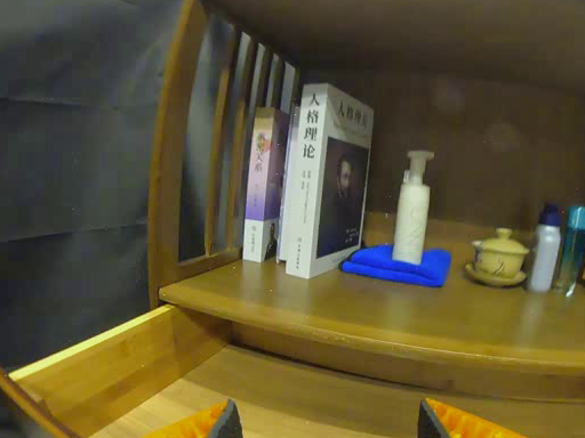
I want the one farther from the camera, the point at (114, 226) or the point at (30, 398). Return JSON. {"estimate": "point at (114, 226)"}
What's the camera's distance to the point at (170, 61), in inches? Return JSON. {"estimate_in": 12.5}
What is the distance between the camera and the point at (168, 274), in inches? Return JSON. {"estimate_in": 14.1}
Report the depth value at the point at (189, 334). (in inches) Return JSON. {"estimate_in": 14.3}
Which object has the greater depth, the point at (122, 386) or the point at (32, 103)? Return JSON. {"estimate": "point at (32, 103)"}
How far off is the point at (122, 386) from the point at (30, 398), in inches? Return JSON. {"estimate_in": 4.1}
What's the 3D distance the point at (170, 61) to the point at (168, 274), in inches? Return JSON. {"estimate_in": 9.5}
